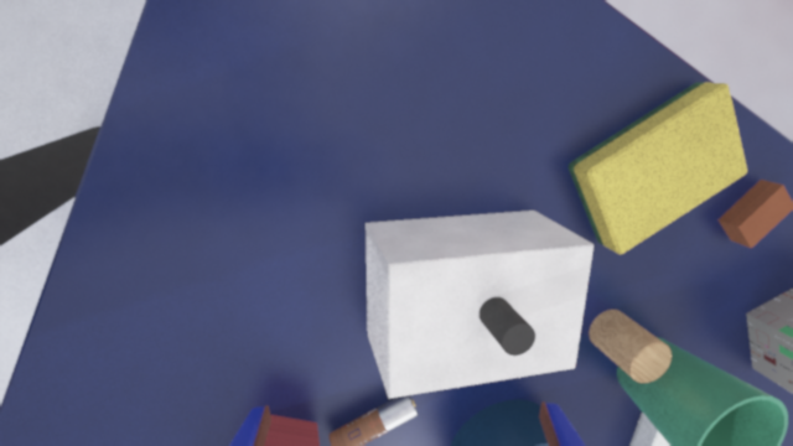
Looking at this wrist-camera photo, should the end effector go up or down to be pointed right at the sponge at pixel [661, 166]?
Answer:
up
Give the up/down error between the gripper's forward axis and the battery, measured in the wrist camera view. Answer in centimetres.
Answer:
16.0 down
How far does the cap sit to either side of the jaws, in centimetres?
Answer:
5.3 right
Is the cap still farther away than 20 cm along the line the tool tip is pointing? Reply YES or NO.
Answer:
NO.
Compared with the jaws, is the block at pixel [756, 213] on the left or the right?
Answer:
right
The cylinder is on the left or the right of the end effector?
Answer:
right
